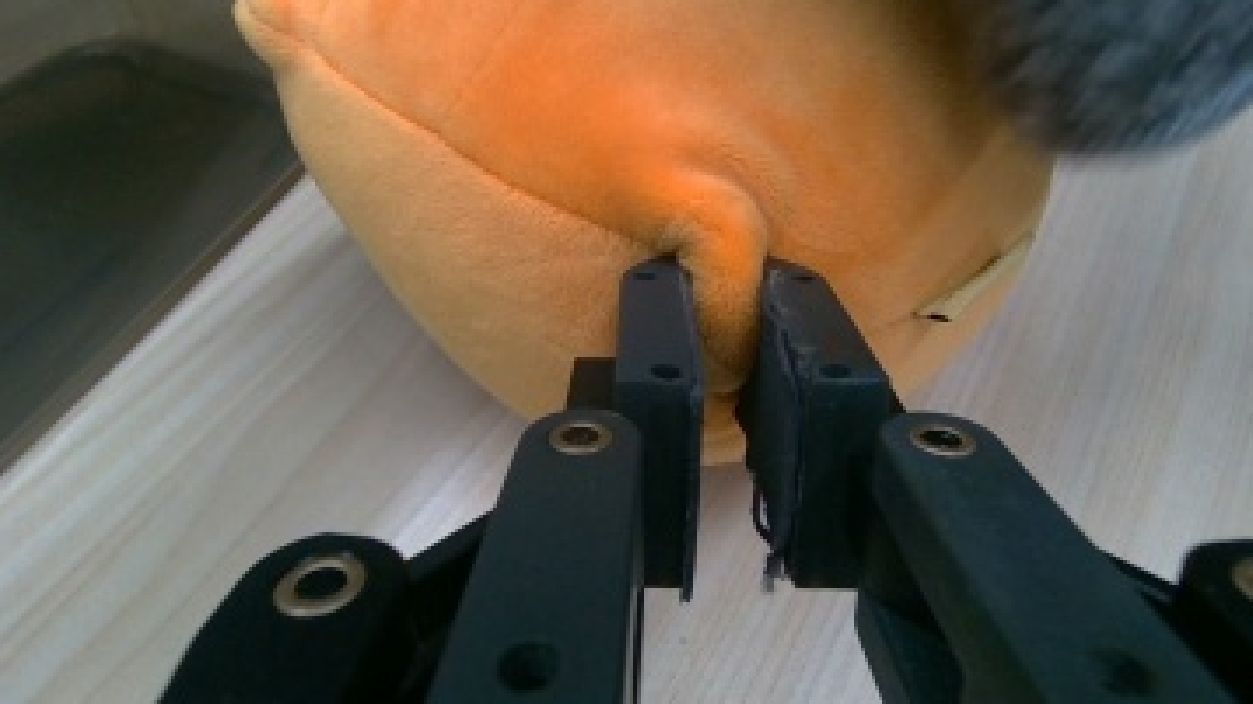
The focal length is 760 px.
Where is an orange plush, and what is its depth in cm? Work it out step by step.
Pixel: (621, 64)
Endpoints: (380, 273), (950, 3)
Apparent span = √((950 - 380)² + (273 - 3)²) = 631 px
Physical span ≈ 11.0 cm
Depth = focal length · physical span / apparent span = 760 · 11.0 / 631 = 13.2 cm
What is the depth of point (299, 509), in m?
0.161
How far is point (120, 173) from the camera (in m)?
0.222
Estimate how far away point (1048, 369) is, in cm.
18.0
